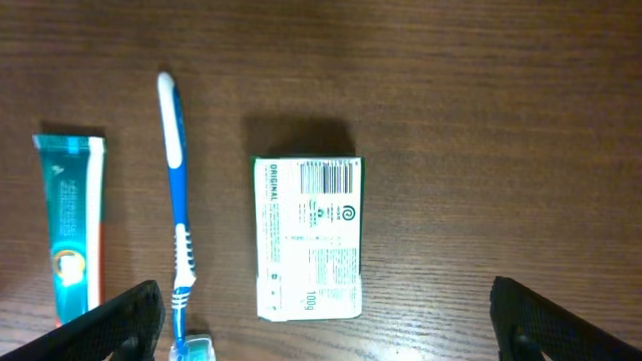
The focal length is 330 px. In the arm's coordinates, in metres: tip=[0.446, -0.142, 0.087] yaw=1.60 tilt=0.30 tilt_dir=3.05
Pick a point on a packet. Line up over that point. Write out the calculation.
Packet: pixel (307, 238)
Going straight down, the gripper lands at: (313, 230)
Error right in the picture ≈ -0.003 m
Error up in the picture ≈ -0.005 m
Picture right, in the arm's axes = (cos(yaw), sin(yaw)) = (cos(1.60), sin(1.60)) = (-0.029, 1.000)
Picture up, in the arm's axes = (-sin(yaw), cos(yaw)) = (-1.000, -0.029)
Move = error right × picture right + error up × picture up = -0.003 × (-0.029, 1.000) + (-0.005) × (-1.000, -0.029) = (0.005, -0.003) m
Goal = tip + move = (0.446, -0.142) + (0.005, -0.003) = (0.451, -0.145) m
Distance to move = √(0.005² + (-0.003)²) = 0.006 m
Lined up to begin with (within 0.02 m)? 0.006 < 0.02, so yes
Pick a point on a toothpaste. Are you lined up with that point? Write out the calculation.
Toothpaste: pixel (77, 231)
Going straight down, the gripper lands at: (313, 230)
Error right in the picture ≈ -0.128 m
Error up in the picture ≈ -0.005 m
Picture right, in the arm's axes = (cos(yaw), sin(yaw)) = (cos(1.60), sin(1.60)) = (-0.029, 1.000)
Picture up, in the arm's axes = (-sin(yaw), cos(yaw)) = (-1.000, -0.029)
Move = error right × picture right + error up × picture up = -0.128 × (-0.029, 1.000) + (-0.005) × (-1.000, -0.029) = (0.009, -0.128) m
Goal = tip + move = (0.446, -0.142) + (0.009, -0.128) = (0.455, -0.270) m
Distance to move = √(0.009² + (-0.128)²) = 0.128 m
Lined up (within 0.02 m)? 0.128 ≥ 0.02, so no
